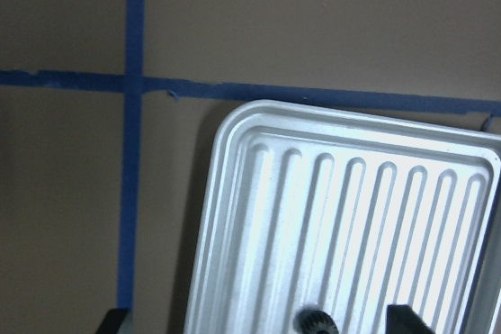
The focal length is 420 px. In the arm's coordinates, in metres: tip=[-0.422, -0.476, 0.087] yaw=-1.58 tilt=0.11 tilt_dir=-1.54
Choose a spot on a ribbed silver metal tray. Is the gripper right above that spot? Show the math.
Ribbed silver metal tray: at (340, 210)
Where the gripper would land: (228, 243)
Gap right in the image ≈ 0.070 m
Gap up in the image ≈ 0.019 m
Image right, in the arm's axes = (cos(yaw), sin(yaw)) = (cos(-1.58), sin(-1.58)) = (-0.009, -1.000)
Image up, in the arm's axes = (-sin(yaw), cos(yaw)) = (1.000, -0.009)
Move = gap right · image right + gap up · image up = 0.070 · (-0.009, -1.000) + 0.019 · (1.000, -0.009) = (0.018, -0.070) m
Target = tip + move = (-0.422, -0.476) + (0.018, -0.070) = (-0.404, -0.546) m
Distance to move = √(0.018² + (-0.070)²) = 0.072 m
Lined up (within 0.02 m)? 0.072 ≥ 0.02, so no
